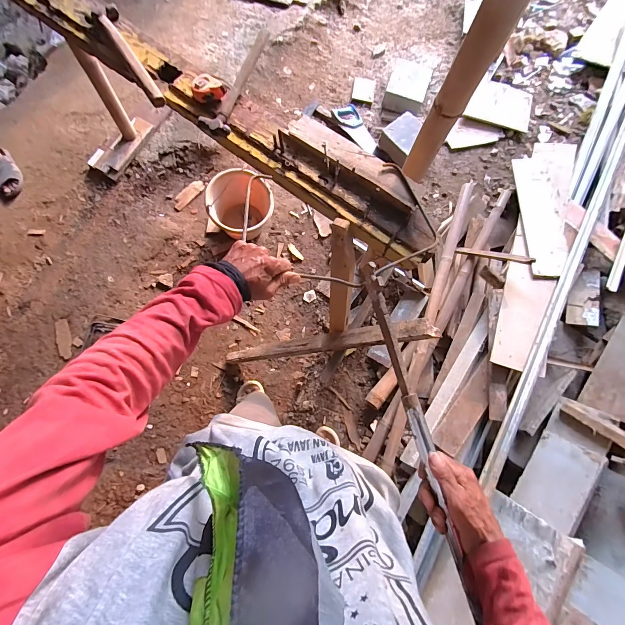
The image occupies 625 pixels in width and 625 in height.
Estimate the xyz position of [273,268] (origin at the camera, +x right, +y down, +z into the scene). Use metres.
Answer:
(-0.060, -0.068, 0.498)

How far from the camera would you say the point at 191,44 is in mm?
1882

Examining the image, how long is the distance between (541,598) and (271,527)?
4.068ft

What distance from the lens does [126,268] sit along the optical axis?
4.970ft

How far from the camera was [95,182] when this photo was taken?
5.342ft

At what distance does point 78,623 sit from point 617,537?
1.517 metres

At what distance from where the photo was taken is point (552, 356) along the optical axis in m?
1.313

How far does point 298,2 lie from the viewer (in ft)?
6.527

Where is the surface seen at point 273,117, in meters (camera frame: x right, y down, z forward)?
(-0.090, -0.453, 0.750)

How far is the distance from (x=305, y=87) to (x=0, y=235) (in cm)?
181.4

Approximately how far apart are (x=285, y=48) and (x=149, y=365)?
2.255 meters

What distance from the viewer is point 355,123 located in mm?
1816

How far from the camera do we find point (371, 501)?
1.398ft

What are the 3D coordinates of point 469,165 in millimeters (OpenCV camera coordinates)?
(881, -825, 1809)

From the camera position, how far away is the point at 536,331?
1.261 metres

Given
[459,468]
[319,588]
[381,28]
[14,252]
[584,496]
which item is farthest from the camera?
[381,28]

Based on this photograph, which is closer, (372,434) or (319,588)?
(319,588)

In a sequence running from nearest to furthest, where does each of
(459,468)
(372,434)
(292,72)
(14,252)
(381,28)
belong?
1. (459,468)
2. (372,434)
3. (14,252)
4. (292,72)
5. (381,28)

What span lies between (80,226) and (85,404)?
166.6 centimetres

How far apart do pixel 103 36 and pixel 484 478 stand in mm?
1649

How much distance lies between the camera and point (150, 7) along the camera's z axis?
6.546 feet

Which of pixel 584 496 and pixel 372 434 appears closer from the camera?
pixel 584 496

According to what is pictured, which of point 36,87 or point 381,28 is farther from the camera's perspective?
point 381,28
